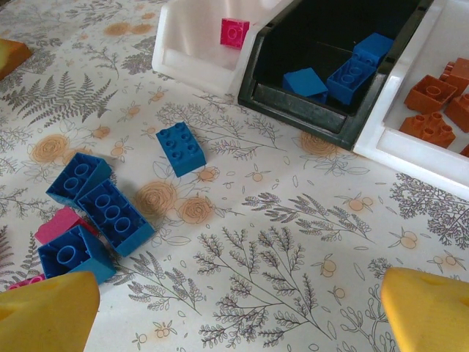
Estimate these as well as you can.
> Which direction, left or right, is a sideways-moving arm going if it passes over the small orange-brown plastic brick located at <430, 93> before the blue brick located at <85, 171>?
[A] right [B] left
[B]
> Which side of the small orange-brown plastic brick located at <430, 93>, right or left as the camera sees it, would you poke so that it slides farther from the blue brick located at <85, 171>?
[A] left [B] right
[A]
> If this picture were rotated 90 degrees counterclockwise, which of the blue block located at <124, 227> or the small orange-brown plastic brick located at <430, 93> would be further left?
[A] the small orange-brown plastic brick [B] the blue block
[A]
> If something is placed just right of the orange-brown lego located at <429, 127> in the picture, is it on the side of the orange-brown lego located at <429, 127> that faces the blue block located at <124, 227>?
[A] no [B] yes
[A]
> If the aim is to nudge the orange-brown lego located at <429, 127> so it ends up nearer the blue block located at <124, 227>, should the gripper contact the orange-brown lego located at <429, 127> on its left or right side from the camera's perspective?
[A] right [B] left
[A]
